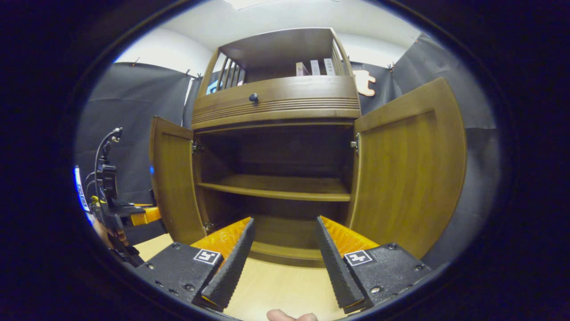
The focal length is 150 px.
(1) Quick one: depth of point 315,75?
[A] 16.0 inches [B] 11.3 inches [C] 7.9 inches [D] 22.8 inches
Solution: D
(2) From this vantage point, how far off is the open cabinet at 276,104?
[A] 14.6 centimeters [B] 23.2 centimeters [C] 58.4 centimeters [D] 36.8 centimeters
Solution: D
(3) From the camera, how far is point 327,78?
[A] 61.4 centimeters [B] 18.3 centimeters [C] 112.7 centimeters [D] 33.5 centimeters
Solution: D
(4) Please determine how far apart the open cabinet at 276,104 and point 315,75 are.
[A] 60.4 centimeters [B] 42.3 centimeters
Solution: B
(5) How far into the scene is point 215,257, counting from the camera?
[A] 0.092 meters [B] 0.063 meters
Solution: B
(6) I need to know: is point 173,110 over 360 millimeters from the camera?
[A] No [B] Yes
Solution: B
